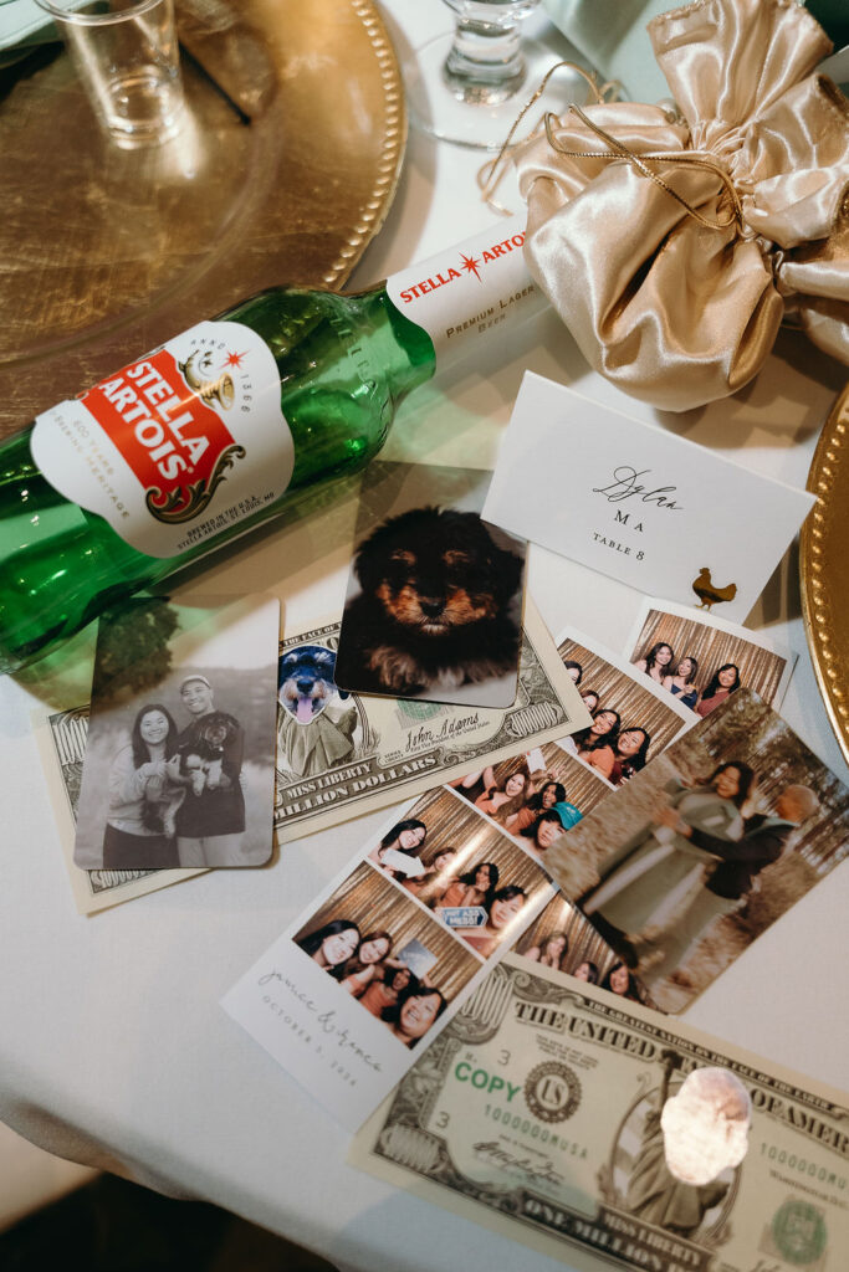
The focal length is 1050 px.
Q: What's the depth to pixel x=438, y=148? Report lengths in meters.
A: About 0.394 m from the camera.
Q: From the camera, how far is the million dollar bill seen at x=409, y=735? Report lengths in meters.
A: I'd estimate 0.314 m.
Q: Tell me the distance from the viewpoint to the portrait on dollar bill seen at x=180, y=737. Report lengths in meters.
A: The portrait on dollar bill seen at x=180, y=737 sits about 0.309 m away.
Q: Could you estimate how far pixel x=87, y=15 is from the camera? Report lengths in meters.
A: Maybe 0.358 m.
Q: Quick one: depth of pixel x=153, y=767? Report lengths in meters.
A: I'd say 0.305 m.
